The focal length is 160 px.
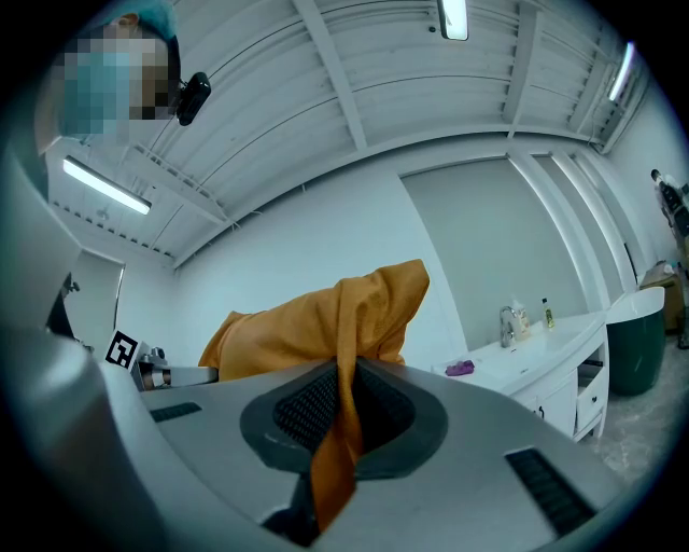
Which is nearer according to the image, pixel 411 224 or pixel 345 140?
pixel 411 224

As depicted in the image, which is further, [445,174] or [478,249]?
[445,174]

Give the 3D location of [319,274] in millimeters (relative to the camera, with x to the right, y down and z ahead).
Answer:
(-231, -18, 1337)

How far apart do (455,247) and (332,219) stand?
1.105 meters

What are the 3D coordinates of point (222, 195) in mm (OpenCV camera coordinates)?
(-1532, -995, 1587)

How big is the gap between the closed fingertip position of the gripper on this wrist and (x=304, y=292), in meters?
1.278

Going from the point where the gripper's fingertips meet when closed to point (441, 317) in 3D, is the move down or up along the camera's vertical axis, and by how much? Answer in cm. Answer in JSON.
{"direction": "down", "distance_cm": 21.9}

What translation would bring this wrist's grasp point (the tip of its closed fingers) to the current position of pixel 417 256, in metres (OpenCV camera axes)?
(0.525, -0.204, 1.031)

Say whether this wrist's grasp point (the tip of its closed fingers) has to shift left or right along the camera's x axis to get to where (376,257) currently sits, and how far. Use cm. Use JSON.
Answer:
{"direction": "right", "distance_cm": 23.2}

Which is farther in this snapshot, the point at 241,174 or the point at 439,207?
the point at 241,174

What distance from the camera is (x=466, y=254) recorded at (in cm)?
112.8

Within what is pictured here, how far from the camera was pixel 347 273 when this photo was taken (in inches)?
49.71

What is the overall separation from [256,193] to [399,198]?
166.8cm

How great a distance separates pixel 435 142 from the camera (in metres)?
1.391

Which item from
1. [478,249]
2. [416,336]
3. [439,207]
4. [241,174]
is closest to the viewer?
[416,336]

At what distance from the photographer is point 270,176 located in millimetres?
1586

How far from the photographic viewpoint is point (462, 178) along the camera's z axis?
1334 mm

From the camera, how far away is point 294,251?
148.8 cm

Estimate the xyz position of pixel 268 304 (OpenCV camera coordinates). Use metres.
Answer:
(-0.728, 0.260, 1.414)

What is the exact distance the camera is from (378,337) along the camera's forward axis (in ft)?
0.345

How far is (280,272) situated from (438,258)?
1390 millimetres

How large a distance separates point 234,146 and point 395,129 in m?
1.638

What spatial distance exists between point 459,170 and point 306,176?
165.5 cm

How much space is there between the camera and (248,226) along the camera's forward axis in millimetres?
1848

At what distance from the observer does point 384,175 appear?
143.4 centimetres

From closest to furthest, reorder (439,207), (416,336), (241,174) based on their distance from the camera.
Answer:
1. (416,336)
2. (439,207)
3. (241,174)

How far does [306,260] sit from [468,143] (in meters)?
2.238
